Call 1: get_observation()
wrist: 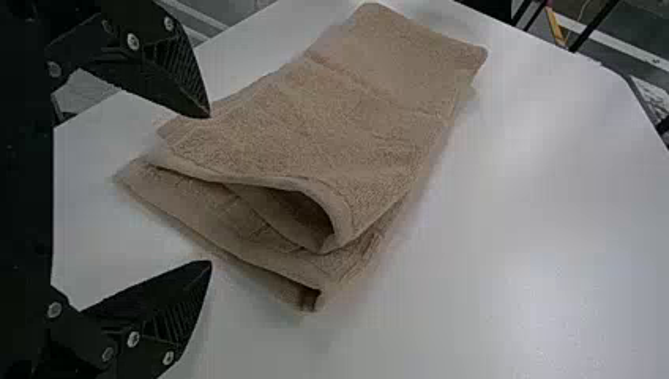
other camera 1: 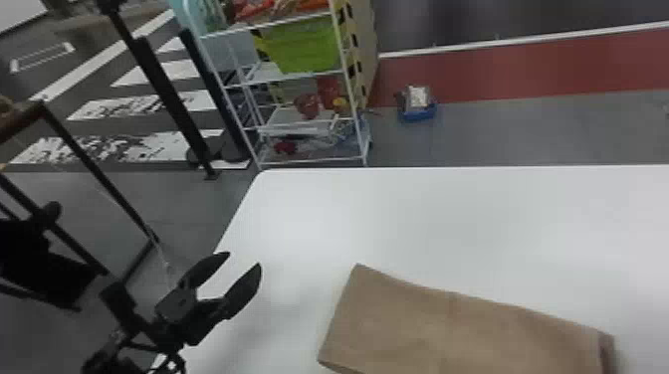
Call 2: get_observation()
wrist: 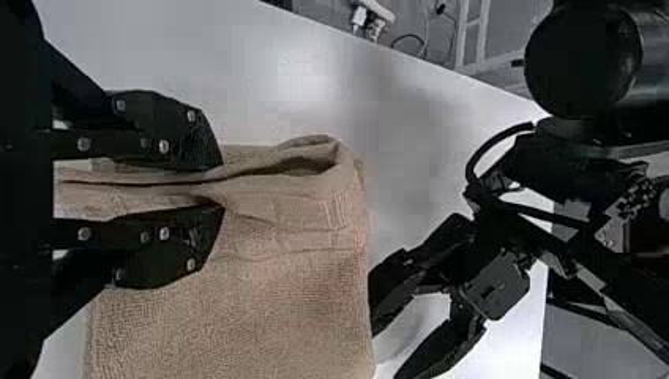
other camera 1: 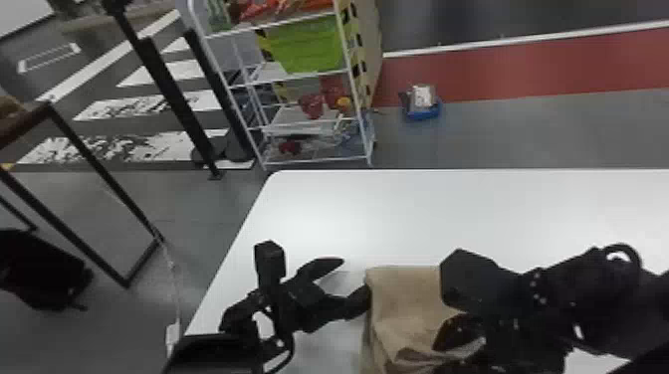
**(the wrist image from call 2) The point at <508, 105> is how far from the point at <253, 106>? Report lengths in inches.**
12.4

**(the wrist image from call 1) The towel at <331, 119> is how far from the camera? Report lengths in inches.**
12.2

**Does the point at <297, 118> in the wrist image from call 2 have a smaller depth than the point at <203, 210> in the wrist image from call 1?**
No.

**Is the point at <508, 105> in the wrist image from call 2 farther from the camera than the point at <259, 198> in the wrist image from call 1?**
Yes.

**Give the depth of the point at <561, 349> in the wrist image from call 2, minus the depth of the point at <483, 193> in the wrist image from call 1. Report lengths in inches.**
71.2

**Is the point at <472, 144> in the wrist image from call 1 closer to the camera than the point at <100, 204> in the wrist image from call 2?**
No.

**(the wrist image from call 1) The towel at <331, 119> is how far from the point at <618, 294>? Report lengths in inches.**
10.9

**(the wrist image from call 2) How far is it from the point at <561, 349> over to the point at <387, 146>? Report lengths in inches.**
97.4

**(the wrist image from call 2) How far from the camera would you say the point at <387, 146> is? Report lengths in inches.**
12.8

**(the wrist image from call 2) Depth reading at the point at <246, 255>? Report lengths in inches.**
9.3

